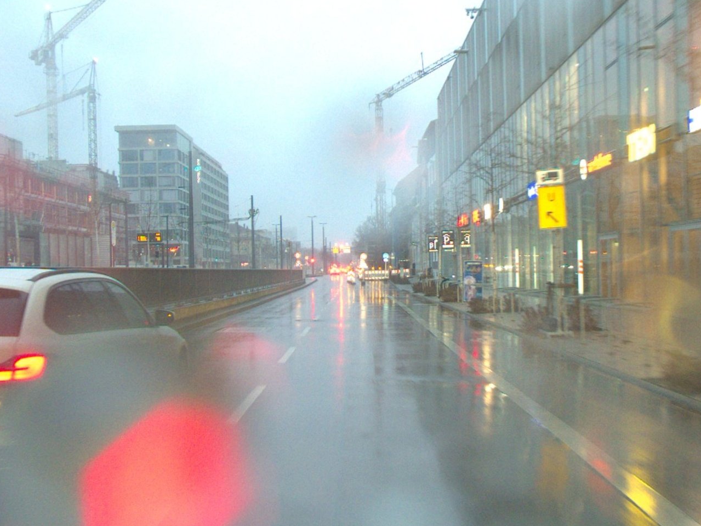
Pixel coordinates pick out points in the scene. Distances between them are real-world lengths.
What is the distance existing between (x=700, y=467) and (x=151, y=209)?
4725cm

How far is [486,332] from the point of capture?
19664 millimetres

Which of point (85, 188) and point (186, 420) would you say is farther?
point (85, 188)

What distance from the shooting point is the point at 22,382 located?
494cm

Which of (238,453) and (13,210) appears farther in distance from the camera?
(13,210)

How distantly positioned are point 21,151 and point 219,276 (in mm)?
8103

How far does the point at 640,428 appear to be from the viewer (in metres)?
18.8

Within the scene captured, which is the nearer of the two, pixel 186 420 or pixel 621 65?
pixel 186 420

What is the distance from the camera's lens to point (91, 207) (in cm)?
4118

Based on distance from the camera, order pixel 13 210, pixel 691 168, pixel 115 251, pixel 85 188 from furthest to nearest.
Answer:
pixel 115 251
pixel 85 188
pixel 13 210
pixel 691 168

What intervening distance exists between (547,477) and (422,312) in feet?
14.4

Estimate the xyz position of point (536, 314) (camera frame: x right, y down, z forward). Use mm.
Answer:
(4570, 1206, 21632)

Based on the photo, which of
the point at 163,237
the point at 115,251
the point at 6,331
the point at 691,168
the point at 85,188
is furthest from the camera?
the point at 163,237

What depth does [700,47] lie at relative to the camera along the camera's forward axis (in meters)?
13.2

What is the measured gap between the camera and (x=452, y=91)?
1956cm

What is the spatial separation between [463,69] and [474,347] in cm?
584

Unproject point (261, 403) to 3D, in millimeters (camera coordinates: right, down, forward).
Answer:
(-1000, 1508, 9956)

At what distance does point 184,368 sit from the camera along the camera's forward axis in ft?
29.5

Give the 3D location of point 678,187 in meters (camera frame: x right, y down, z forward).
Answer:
(7.01, -1.54, 18.84)

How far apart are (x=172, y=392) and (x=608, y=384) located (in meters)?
12.9

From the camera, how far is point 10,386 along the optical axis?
4.82 meters

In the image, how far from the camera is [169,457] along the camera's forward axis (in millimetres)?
7036

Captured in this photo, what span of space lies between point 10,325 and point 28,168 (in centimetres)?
2807
